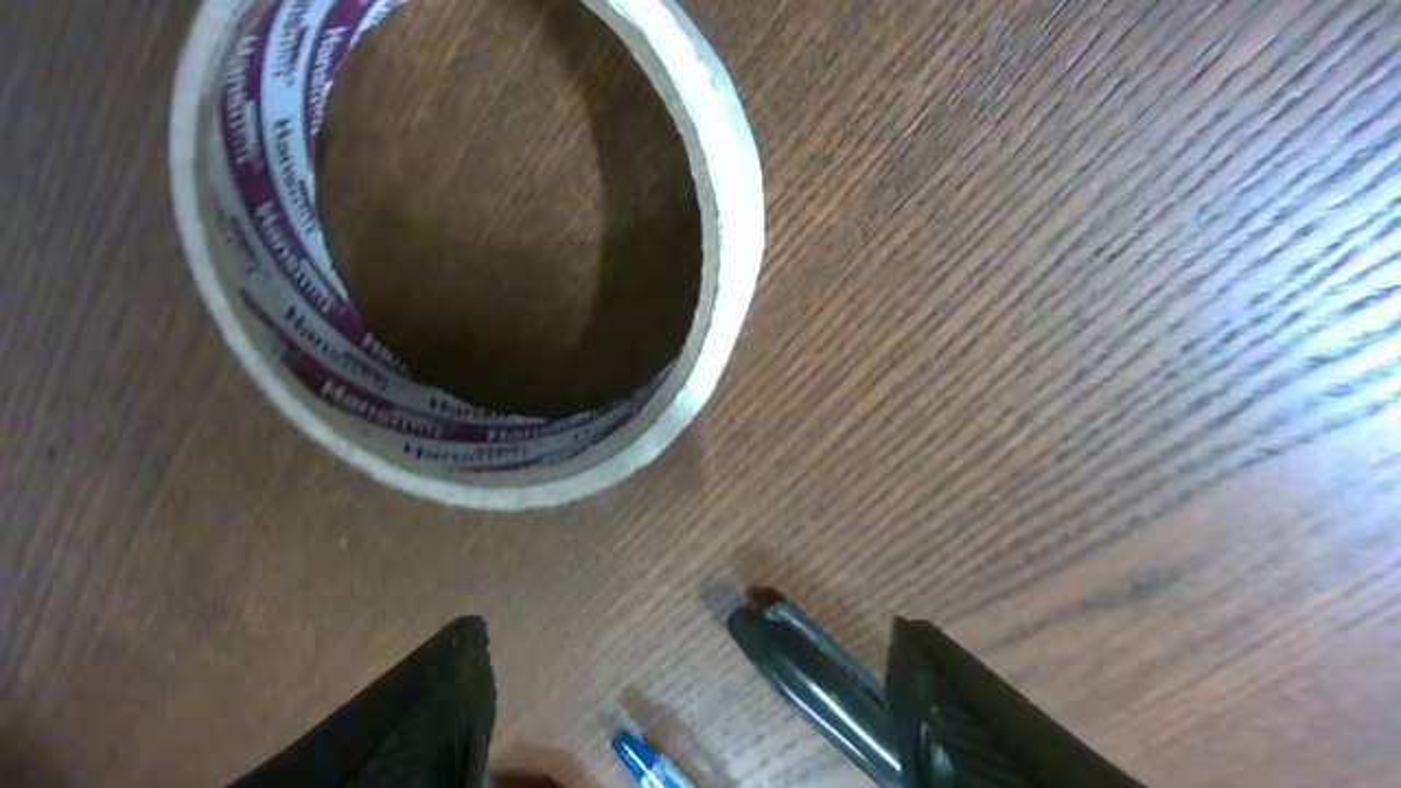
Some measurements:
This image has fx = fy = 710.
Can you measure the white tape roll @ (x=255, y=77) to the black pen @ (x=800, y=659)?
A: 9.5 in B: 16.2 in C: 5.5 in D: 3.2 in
C

